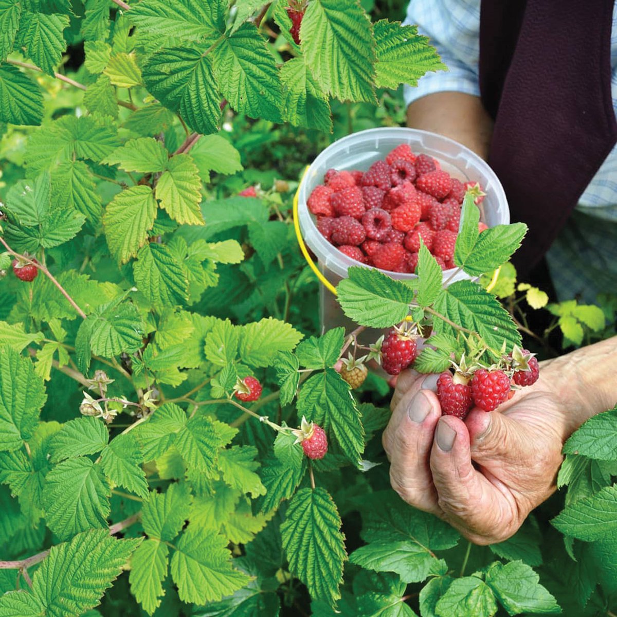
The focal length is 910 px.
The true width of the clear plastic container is 13.4 centimeters.
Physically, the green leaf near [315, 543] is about 6.6 centimeters in length.
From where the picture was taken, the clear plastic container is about 68.6 centimeters away.
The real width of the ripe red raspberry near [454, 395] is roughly 1.7 centimeters.
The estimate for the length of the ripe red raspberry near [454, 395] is 2.7 centimeters.
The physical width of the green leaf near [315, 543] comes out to 3.4 centimeters.
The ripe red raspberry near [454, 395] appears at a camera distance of 47.3 centimeters.
